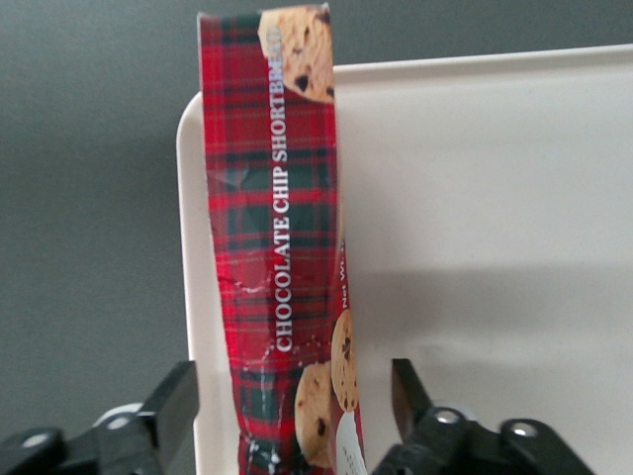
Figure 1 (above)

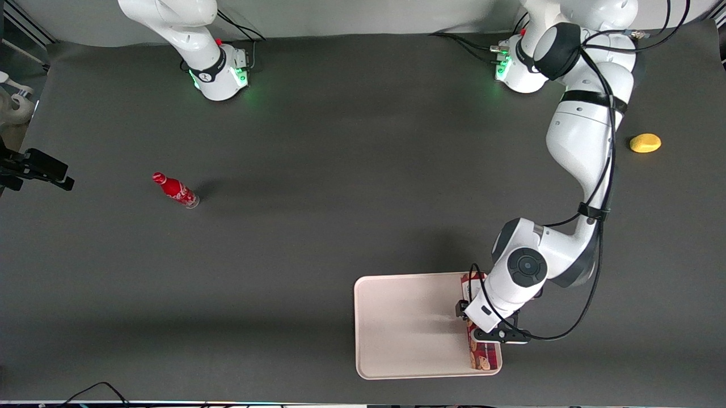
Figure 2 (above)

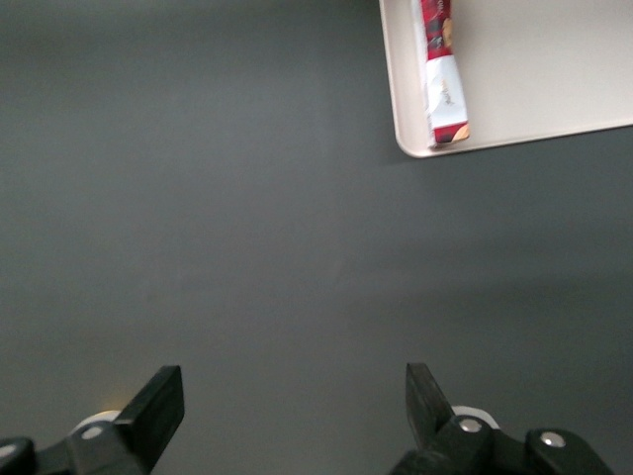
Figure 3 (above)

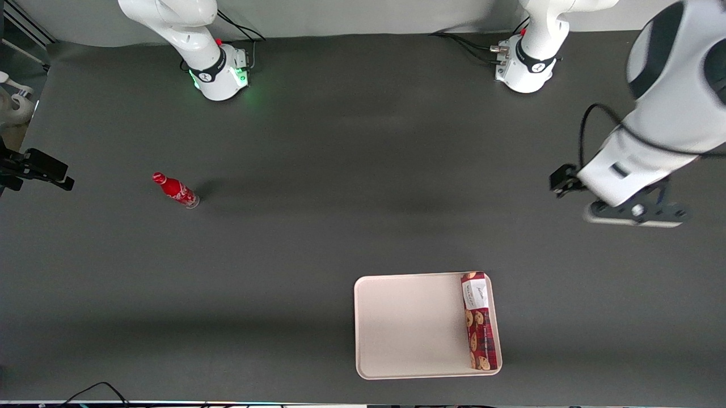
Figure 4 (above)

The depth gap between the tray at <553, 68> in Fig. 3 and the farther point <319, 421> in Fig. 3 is 139 mm.
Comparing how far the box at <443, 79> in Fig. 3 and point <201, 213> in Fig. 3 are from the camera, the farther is point <201, 213> in Fig. 3.
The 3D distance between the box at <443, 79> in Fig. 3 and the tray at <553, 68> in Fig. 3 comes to 135 mm.
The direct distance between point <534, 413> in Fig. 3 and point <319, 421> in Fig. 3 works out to 321 mm.
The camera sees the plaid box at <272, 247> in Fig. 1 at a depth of 111 mm.
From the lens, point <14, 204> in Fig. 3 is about 599 mm away.
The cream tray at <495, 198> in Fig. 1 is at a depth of 191 mm.
